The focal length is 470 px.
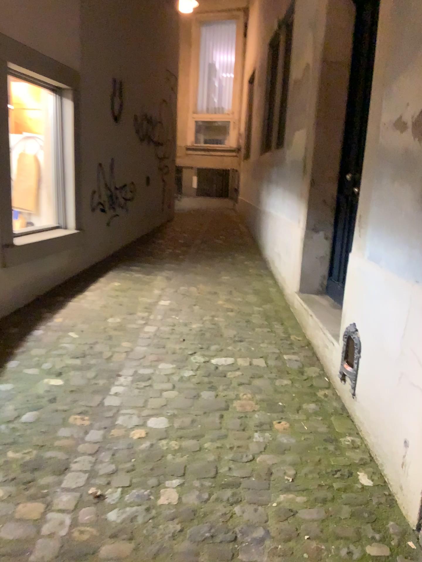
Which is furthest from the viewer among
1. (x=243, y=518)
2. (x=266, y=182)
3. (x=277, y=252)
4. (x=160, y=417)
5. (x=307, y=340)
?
(x=266, y=182)

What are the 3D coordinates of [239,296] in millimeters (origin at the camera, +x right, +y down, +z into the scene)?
(238, 175, 3791)

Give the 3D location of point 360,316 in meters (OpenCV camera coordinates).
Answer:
(0.67, 0.19, 2.10)

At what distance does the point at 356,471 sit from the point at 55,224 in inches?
127

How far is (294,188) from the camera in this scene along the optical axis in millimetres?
3666

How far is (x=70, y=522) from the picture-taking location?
1.55 meters

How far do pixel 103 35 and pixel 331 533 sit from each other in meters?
4.43

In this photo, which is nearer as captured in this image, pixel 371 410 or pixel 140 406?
pixel 371 410

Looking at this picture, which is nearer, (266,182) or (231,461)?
(231,461)

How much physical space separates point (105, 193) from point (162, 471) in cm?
342

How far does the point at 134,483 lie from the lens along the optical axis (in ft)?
5.70

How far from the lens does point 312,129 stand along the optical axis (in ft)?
10.6

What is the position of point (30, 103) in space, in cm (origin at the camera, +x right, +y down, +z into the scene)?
(-156, -149, 407)

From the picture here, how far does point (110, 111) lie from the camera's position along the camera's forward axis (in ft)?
15.3

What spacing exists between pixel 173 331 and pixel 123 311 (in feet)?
1.62

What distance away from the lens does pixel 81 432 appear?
79.5 inches

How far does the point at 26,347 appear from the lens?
2.73m

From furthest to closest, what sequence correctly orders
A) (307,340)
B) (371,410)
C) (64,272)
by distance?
(64,272) > (307,340) > (371,410)

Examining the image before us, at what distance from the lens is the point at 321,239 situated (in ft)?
11.0

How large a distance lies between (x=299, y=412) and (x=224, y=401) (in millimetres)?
360

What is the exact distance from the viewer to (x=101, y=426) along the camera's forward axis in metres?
2.07

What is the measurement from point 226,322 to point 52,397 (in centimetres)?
134

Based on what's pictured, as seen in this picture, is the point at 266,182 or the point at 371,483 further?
the point at 266,182
